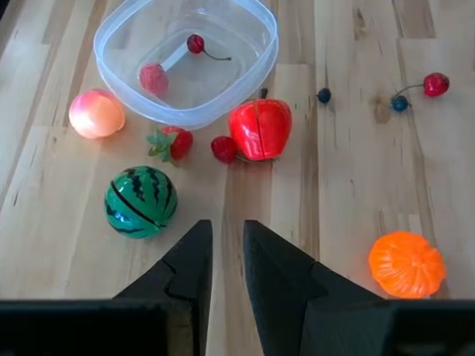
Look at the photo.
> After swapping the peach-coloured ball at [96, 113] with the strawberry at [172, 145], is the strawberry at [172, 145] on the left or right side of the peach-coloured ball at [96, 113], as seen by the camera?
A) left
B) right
A) left
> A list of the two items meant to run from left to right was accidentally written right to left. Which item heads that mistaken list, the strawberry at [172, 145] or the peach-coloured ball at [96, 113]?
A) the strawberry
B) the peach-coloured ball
A) the strawberry
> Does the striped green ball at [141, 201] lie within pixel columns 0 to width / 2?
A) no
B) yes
B) yes
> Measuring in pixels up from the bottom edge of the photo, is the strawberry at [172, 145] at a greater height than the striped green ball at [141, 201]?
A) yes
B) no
A) yes
